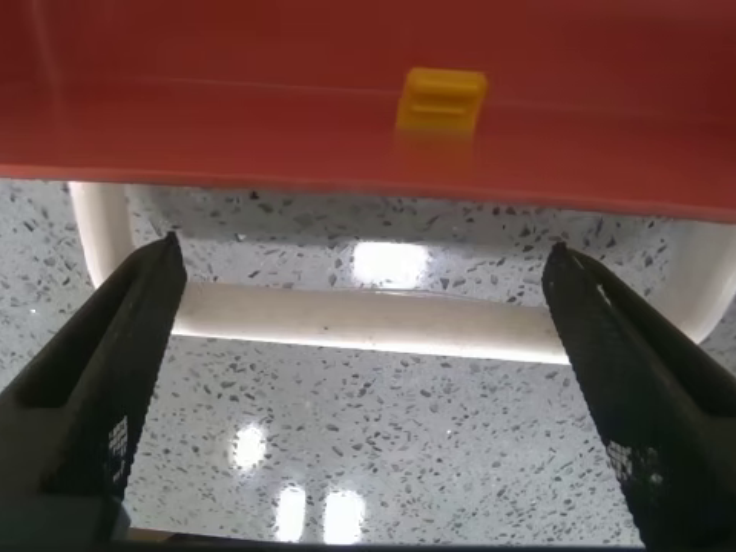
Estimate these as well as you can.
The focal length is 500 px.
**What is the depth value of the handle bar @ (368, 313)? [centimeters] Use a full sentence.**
From where the picture was taken, the handle bar @ (368, 313) is about 13.1cm away.

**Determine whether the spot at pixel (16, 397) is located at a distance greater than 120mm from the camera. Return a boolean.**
False

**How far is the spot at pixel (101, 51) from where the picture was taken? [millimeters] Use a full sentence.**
The spot at pixel (101, 51) has a depth from the camera of 120mm.

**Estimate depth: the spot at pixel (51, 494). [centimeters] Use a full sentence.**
Relative to the camera, the spot at pixel (51, 494) sits at a depth of 5.8cm.

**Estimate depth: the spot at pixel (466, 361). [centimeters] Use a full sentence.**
The z-distance from the camera to the spot at pixel (466, 361) is 17.7cm.

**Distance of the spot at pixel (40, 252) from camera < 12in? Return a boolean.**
True

